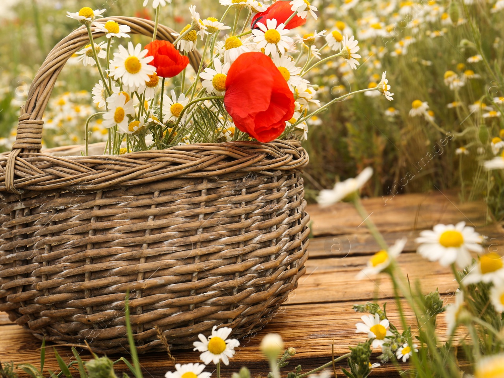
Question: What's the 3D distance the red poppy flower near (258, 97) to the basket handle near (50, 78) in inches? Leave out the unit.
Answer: 8.2

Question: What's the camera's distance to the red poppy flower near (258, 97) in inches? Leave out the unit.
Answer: 23.8

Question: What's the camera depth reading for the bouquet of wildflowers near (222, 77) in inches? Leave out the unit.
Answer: 24.8

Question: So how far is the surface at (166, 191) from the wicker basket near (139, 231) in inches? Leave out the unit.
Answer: 1.7

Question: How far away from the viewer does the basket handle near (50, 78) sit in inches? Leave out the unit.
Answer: 26.4

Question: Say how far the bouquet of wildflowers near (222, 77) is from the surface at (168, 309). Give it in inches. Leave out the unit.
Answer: 8.3

